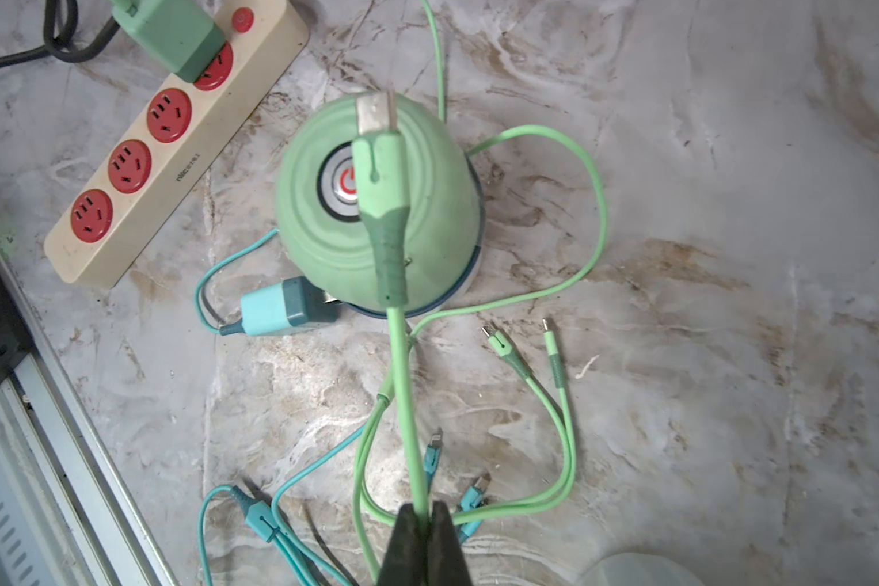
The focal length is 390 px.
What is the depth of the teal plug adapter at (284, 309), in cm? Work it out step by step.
Physical size ≈ 2.9 cm
Opposite edges: (277, 283), (290, 333)
Apparent size = √((290 - 277)² + (333 - 283)²) = 52 px
Depth = focal length × physical size / apparent size = 390 × 2.9 / 52 = 21.8 cm
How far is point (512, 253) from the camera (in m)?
0.24
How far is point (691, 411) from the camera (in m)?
0.21
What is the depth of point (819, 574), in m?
0.19
